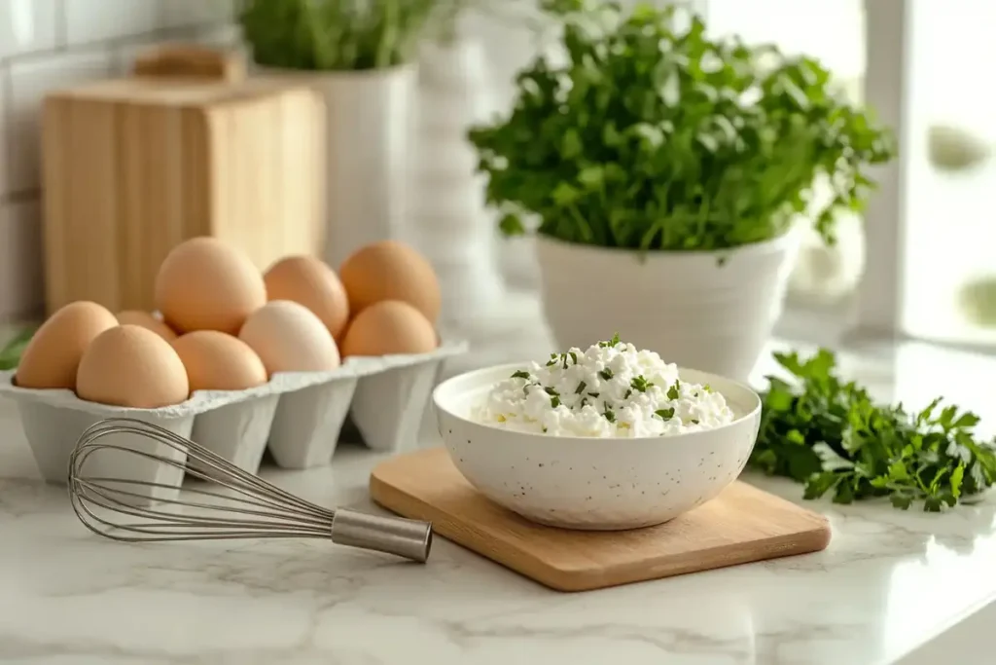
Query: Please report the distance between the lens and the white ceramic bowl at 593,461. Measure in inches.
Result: ~38.7 inches
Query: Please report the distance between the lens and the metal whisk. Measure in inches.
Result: ~41.6 inches
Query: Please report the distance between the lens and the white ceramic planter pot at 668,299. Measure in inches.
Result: ~47.3 inches
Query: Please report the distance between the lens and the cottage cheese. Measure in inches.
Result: ~39.7 inches
